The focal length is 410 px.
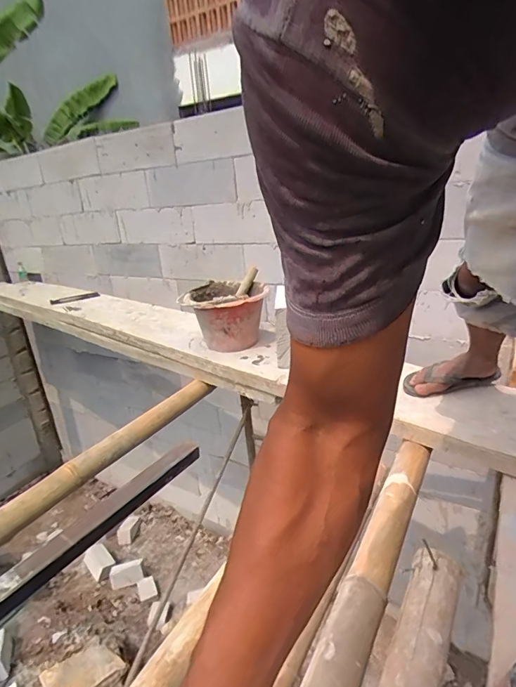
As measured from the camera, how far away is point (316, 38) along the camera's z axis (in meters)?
0.161

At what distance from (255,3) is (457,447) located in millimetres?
974

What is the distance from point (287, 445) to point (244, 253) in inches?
78.12

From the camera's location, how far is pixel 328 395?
26.7 centimetres

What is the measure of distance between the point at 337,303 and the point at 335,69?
0.357 feet

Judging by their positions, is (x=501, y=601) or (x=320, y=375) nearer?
(x=320, y=375)

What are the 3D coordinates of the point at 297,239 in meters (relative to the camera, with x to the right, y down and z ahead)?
(0.022, -0.057, 0.222)

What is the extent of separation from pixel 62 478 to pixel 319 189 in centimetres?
109.6

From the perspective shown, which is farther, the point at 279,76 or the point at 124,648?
the point at 124,648

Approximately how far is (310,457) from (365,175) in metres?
0.187

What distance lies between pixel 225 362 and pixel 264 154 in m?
1.236

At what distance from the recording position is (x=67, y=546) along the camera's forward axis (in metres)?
0.903

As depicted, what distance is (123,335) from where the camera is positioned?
1.833m

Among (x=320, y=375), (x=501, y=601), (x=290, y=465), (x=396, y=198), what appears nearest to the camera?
(x=396, y=198)

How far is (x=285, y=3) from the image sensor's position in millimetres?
163

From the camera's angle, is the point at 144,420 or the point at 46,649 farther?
the point at 46,649

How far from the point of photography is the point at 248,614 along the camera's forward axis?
26.2 cm

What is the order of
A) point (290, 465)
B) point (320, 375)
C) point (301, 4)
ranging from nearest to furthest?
point (301, 4) → point (320, 375) → point (290, 465)

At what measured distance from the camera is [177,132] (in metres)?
2.157

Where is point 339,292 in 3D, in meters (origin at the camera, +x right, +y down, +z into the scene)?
(0.044, -0.028, 0.222)

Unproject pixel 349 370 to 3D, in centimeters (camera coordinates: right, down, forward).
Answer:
(5.7, 1.7, 25.3)

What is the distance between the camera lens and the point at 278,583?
266mm

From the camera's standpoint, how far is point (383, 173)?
0.605 feet
